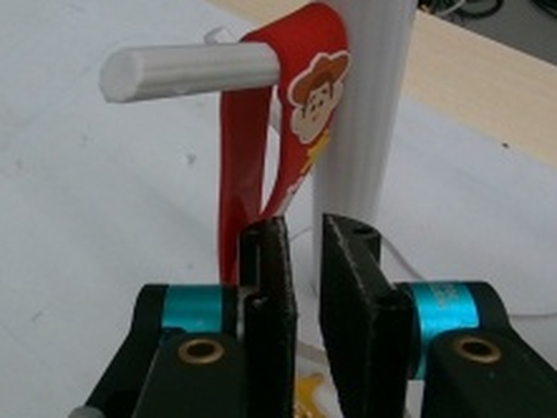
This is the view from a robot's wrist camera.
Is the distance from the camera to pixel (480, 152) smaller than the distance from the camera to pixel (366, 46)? nope
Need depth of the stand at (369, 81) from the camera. ~113 mm
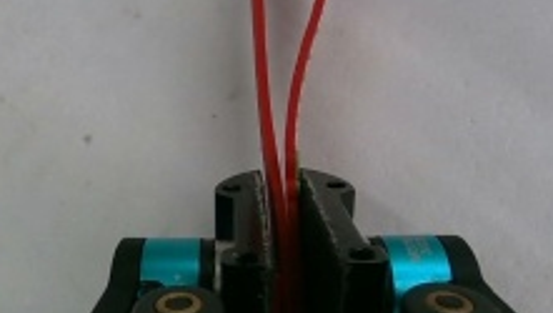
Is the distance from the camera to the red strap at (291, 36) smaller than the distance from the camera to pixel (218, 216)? nope
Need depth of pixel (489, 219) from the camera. ~120 mm
